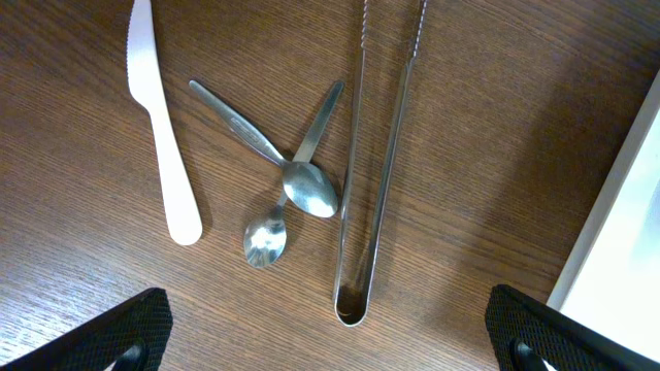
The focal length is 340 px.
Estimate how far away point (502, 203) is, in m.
0.235
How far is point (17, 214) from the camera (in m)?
0.224
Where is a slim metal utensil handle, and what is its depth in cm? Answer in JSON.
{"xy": [352, 318], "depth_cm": 22.9}
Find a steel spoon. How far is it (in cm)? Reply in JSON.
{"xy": [307, 186], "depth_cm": 22.0}
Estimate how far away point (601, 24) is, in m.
0.241
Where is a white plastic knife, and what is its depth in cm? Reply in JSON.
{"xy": [145, 86], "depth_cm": 22.6}
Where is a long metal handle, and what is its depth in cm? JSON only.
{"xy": [249, 133], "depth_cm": 22.9}
